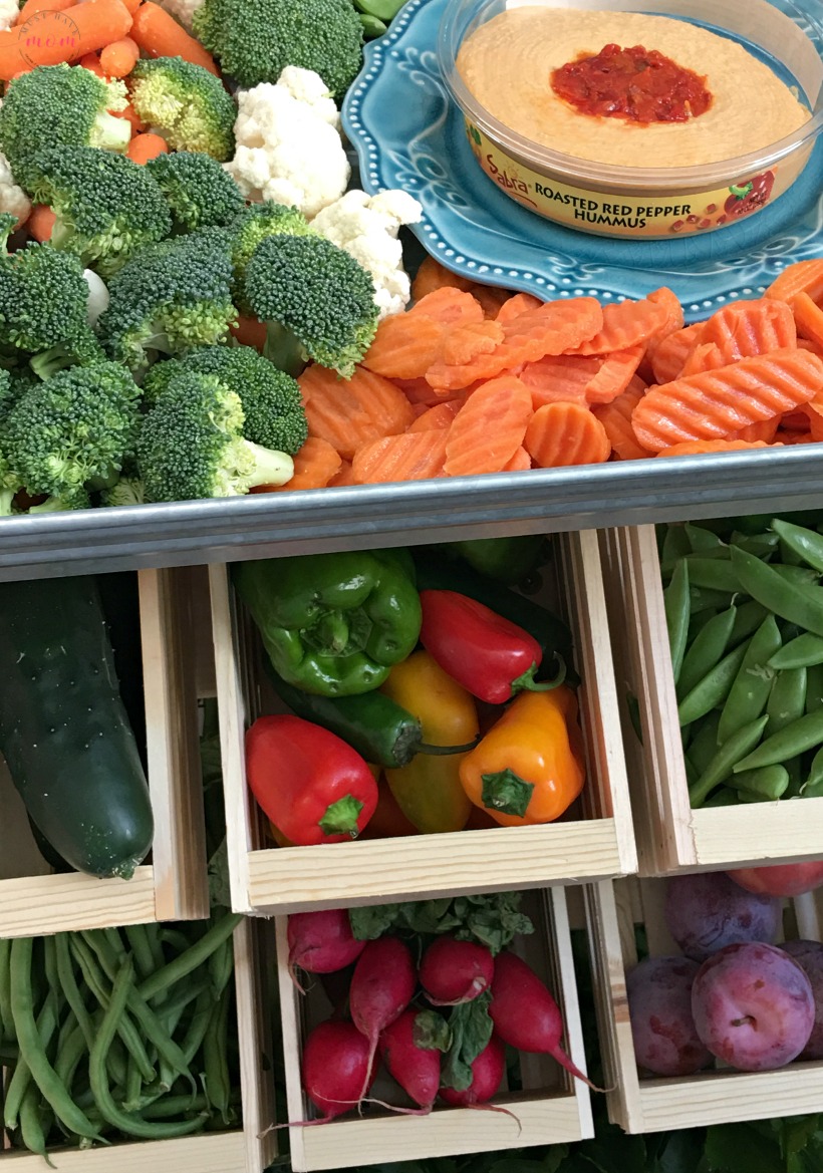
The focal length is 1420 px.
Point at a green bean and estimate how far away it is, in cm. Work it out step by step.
Position in the image: (36, 1048)
Opposite edges: (13, 942), (78, 1135)
Span in pixels = √((78 − 13)² + (1135 − 942)²) = 204 px
Real span ≈ 9.0 cm
Depth = focal length × real span ÷ span in pixels = 1420 × 9.0 ÷ 204 = 62.6 cm
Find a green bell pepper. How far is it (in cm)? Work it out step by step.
Position in the image: (333, 616)
Opposite edges: (242, 599), (419, 625)
Span in pixels = √((419 − 242)² + (625 − 599)²) = 179 px
Real span ≈ 7.3 cm
Depth = focal length × real span ÷ span in pixels = 1420 × 7.3 ÷ 179 = 57.9 cm
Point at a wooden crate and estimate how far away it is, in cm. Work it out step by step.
Position in the image: (429, 855)
Opposite edges: (228, 817), (622, 757)
Span in pixels = √((622 − 228)² + (817 − 757)²) = 399 px
Real span ≈ 15.5 cm
Depth = focal length × real span ÷ span in pixels = 1420 × 15.5 ÷ 399 = 55.2 cm
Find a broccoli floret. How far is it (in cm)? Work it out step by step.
Position in the image: (202, 445)
Opposite edges: (145, 418), (284, 483)
Span in pixels = √((284 − 145)² + (483 − 418)²) = 153 px
Real span ≈ 5.5 cm
Depth = focal length × real span ÷ span in pixels = 1420 × 5.5 ÷ 153 = 51.0 cm
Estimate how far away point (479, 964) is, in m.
0.624
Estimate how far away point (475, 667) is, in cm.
59.5
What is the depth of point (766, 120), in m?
0.576
